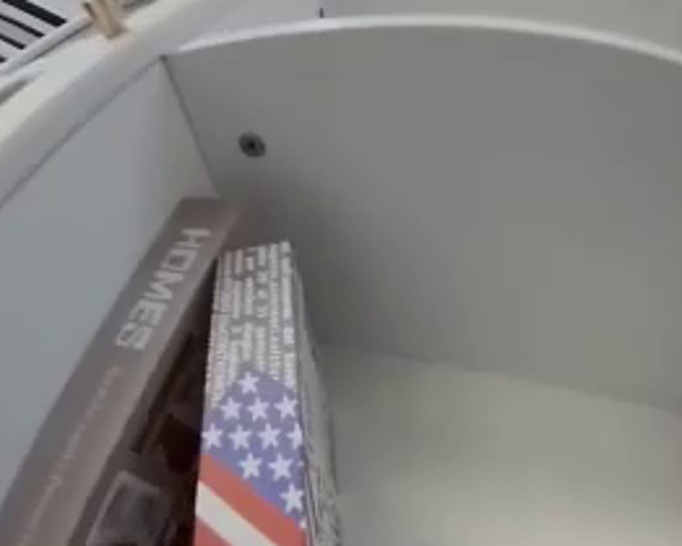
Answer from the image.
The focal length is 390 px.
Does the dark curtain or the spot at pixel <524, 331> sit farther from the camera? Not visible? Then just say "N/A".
N/A
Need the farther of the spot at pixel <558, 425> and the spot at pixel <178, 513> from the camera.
spot at pixel <558, 425>
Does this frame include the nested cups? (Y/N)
N
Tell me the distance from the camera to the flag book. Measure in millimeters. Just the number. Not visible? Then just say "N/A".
95
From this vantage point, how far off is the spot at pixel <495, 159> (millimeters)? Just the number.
190
